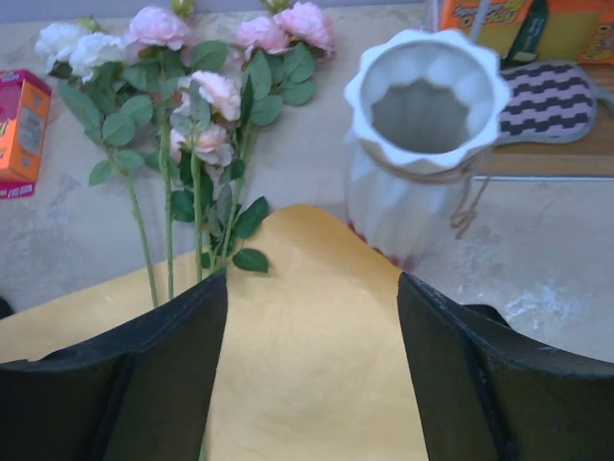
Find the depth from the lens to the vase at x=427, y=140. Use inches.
8.8
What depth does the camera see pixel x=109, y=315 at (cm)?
40.9
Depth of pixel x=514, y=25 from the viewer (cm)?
35.5
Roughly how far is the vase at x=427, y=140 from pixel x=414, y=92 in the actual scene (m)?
0.033
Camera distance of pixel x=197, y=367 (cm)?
10.9
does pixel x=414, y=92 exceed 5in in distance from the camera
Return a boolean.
true
